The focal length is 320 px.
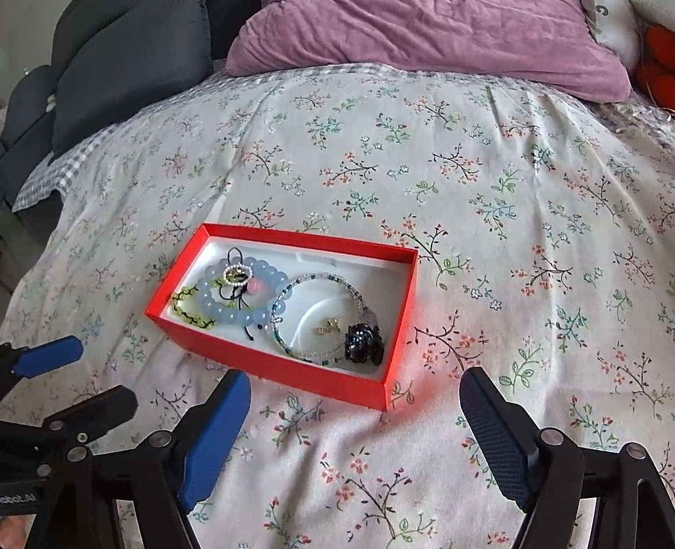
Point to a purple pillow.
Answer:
(428, 7)

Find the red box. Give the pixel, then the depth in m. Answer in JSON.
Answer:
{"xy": [271, 369], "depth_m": 0.197}

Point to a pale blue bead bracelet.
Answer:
(229, 309)

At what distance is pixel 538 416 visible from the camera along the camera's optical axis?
16.8cm

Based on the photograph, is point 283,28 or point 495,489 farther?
point 283,28

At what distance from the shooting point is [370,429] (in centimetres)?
18.6

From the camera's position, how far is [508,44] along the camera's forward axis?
0.402 meters

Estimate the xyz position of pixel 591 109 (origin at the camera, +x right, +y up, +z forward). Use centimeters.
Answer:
(45.4, 31.0, 39.7)

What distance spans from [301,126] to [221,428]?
362mm

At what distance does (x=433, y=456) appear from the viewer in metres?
0.168

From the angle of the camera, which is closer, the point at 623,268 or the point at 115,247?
the point at 623,268

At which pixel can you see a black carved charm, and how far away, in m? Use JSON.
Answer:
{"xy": [363, 343], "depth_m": 0.175}

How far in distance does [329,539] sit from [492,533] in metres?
0.099

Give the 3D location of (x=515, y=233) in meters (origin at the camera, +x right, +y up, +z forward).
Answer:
(0.157, 0.038, 0.255)

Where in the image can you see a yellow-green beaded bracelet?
[189, 309]

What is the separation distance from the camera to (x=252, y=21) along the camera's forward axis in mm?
503

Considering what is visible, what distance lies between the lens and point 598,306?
200 millimetres

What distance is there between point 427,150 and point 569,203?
163 mm

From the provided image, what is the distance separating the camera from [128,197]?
16.28 inches

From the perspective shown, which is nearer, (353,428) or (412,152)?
(353,428)

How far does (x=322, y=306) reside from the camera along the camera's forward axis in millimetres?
213

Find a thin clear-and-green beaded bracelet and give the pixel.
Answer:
(297, 338)

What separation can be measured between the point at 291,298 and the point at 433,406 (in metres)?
0.117
